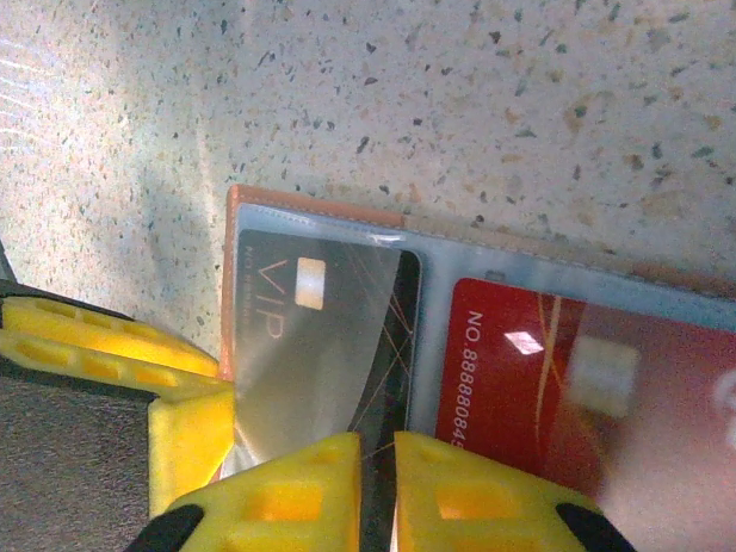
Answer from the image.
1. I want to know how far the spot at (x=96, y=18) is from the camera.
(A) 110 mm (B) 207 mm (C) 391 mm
B
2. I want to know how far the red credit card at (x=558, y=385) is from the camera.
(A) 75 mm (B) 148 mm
A
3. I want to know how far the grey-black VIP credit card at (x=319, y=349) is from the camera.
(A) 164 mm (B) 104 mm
B
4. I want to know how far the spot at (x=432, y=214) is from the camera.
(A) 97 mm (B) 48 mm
A
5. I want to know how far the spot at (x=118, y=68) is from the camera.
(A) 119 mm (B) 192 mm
B
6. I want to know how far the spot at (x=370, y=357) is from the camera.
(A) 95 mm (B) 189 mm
A
